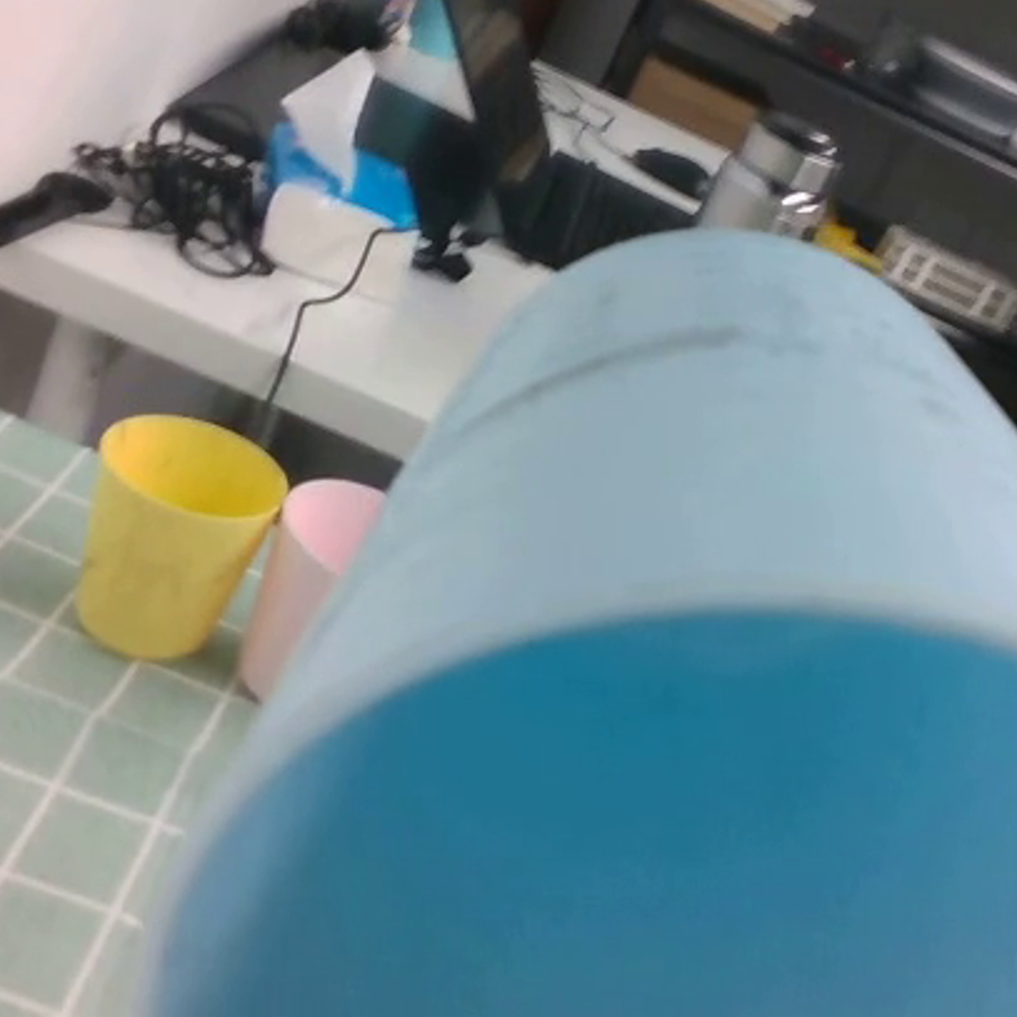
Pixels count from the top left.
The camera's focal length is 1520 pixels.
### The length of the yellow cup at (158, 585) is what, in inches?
about 4.0 inches

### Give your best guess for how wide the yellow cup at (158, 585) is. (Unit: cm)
about 6.5 centimeters

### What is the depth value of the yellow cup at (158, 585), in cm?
about 61.8 centimeters

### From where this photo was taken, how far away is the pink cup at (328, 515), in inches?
about 26.1 inches

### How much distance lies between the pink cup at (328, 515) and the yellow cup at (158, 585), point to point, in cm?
about 8.0 centimeters

